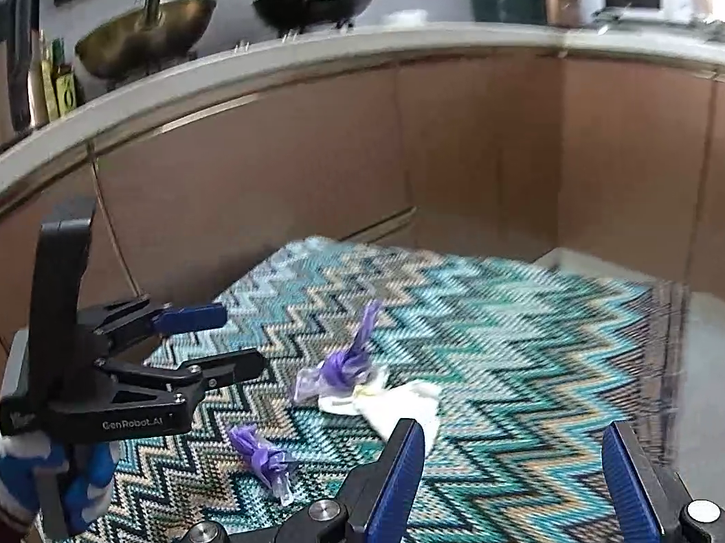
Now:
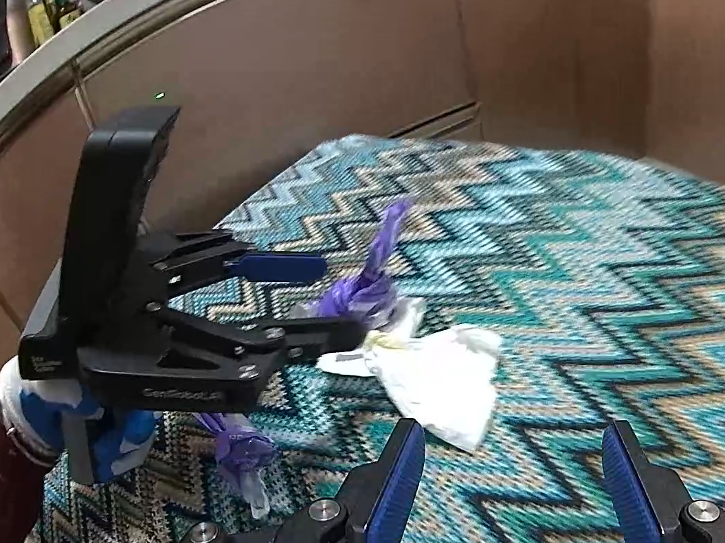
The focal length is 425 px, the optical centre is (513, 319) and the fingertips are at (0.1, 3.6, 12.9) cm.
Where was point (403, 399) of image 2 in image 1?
[381, 428]
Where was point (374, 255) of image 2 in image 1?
[359, 336]
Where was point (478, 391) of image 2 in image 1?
[428, 421]
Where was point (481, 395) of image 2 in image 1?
[430, 423]
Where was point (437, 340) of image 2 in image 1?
[399, 390]
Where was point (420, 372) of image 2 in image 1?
[390, 411]
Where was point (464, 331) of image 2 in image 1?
[416, 385]
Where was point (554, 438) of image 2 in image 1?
[477, 446]
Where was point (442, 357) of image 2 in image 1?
[403, 401]
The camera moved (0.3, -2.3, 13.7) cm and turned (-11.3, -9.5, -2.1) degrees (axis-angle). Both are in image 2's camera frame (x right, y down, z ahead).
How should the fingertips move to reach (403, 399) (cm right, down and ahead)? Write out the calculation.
Same point in image 1: (381, 428)
Lens distortion: too large to triangulate
Depth by eye ≈ 20.5 cm
Right of the camera ≈ -5.5 cm
Down from the camera ≈ 4.0 cm
From the fingertips = (right, down, depth) − fingertips = (-5.5, 4.0, 20.5) − (0.1, 3.6, 12.9) = (-5.6, 0.4, 7.6) cm
Between the fingers? no
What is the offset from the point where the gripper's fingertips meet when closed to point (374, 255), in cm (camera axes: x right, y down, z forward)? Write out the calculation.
Same point in image 1: (359, 336)
Lens distortion: too large to triangulate
Depth by eye ≈ 22.1 cm
Right of the camera ≈ -7.5 cm
Down from the camera ≈ -3.5 cm
From the fingertips = (right, down, depth) − fingertips = (-7.5, -3.5, 22.1) − (0.1, 3.6, 12.9) = (-7.6, -7.1, 9.2) cm
Between the fingers? no
